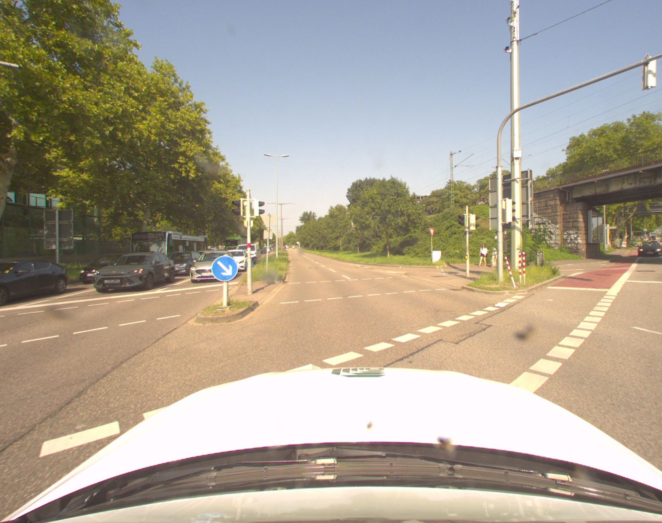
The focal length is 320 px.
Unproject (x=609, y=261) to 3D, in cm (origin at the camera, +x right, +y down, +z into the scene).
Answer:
(2105, -1, 2279)

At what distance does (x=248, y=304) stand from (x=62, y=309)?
5.68 m

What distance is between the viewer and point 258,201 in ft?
36.4

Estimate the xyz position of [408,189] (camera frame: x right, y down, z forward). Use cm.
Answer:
(769, -701, 3089)

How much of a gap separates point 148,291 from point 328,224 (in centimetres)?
5307

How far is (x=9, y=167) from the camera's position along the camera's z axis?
15.6 meters

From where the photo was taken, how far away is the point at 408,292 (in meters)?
10.8

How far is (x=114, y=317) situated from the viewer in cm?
811

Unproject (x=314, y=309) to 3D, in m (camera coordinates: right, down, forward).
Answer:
(-0.38, 1.19, 8.26)

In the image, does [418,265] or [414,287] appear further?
[418,265]

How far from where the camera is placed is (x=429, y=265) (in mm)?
24209

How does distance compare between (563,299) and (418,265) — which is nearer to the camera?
(563,299)

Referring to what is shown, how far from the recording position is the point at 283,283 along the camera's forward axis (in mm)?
14182

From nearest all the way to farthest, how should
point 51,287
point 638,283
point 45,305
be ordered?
point 45,305
point 638,283
point 51,287

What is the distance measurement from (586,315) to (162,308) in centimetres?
1042

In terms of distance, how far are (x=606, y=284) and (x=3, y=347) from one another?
16.5 metres

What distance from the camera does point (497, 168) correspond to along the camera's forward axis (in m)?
11.3

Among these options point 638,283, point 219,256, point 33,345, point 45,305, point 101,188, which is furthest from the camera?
point 101,188

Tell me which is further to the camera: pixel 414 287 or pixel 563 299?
pixel 414 287

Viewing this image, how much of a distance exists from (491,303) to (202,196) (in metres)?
27.5

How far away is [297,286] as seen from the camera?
13.2 m

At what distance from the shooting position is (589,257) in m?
25.9

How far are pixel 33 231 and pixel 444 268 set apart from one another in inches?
1958
